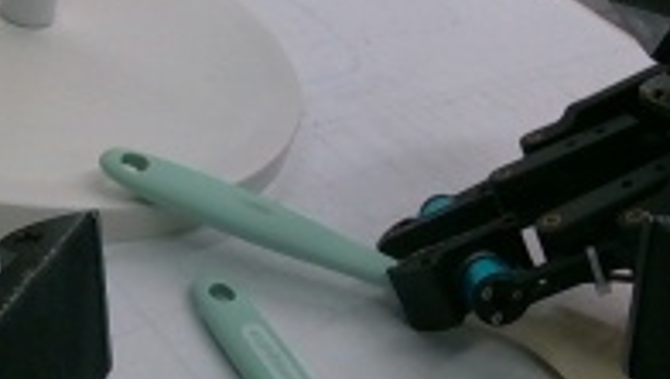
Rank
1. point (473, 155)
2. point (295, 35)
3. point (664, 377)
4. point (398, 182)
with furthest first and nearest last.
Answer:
point (295, 35) → point (473, 155) → point (398, 182) → point (664, 377)

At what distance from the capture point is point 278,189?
0.845 ft

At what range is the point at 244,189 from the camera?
23.7 centimetres

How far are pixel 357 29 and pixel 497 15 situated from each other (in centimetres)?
15.7

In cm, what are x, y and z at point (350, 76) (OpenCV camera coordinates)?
(0.7, -5.2, 35.1)

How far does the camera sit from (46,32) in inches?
10.19

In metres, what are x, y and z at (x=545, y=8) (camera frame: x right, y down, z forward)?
(0.161, -0.139, 0.585)

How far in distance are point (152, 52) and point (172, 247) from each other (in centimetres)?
9.4

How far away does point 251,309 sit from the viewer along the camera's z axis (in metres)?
0.197

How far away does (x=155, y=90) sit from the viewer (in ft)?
0.843

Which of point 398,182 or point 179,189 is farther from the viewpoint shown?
point 398,182

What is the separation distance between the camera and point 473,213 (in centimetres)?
23.9

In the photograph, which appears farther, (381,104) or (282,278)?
(381,104)

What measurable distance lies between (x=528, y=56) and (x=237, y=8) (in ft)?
0.711

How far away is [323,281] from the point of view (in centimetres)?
22.9

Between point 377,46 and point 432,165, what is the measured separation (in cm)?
10.4

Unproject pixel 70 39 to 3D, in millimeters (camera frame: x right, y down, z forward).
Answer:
(-94, -53, 262)

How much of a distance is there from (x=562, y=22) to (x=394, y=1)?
0.580 ft

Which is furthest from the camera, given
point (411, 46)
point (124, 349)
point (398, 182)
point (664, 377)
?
point (411, 46)

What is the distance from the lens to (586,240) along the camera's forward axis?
0.207 meters

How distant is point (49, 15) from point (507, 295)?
0.182 m

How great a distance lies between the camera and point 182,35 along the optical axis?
11.61 inches
